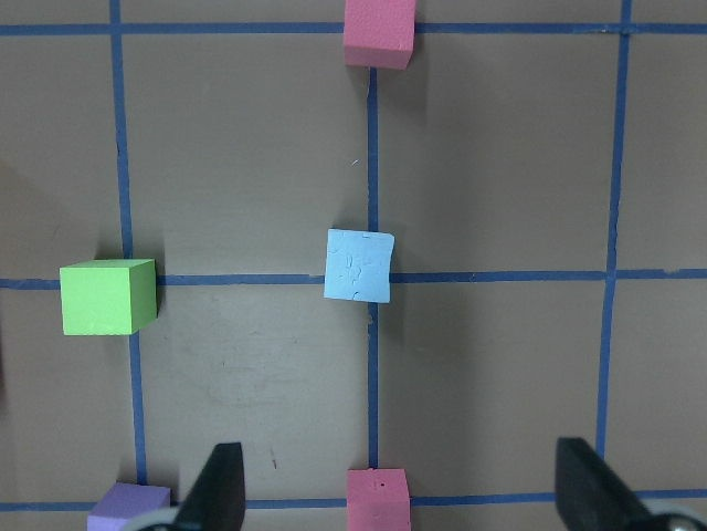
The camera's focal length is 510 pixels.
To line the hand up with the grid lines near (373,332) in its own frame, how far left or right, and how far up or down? 0.2 cm right, then 4.8 cm down.
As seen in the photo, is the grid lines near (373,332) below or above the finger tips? Above.
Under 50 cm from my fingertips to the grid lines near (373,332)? Yes.
